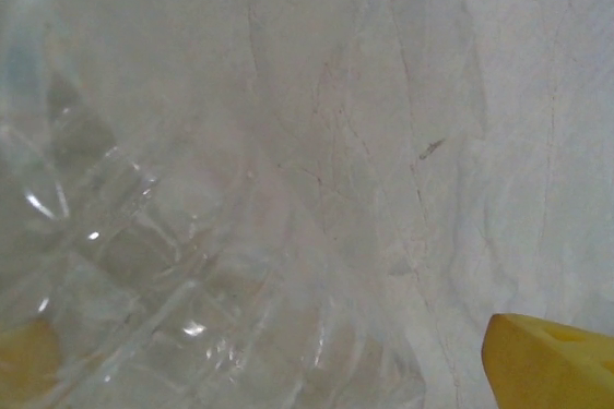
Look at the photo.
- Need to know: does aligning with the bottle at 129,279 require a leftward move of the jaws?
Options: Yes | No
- Yes
